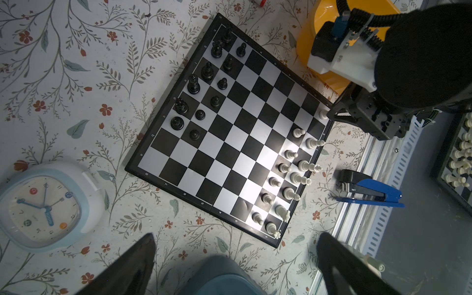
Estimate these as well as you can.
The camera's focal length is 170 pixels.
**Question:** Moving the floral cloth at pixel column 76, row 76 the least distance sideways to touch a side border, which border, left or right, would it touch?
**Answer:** left

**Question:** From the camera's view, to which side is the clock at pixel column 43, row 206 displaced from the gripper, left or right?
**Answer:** left

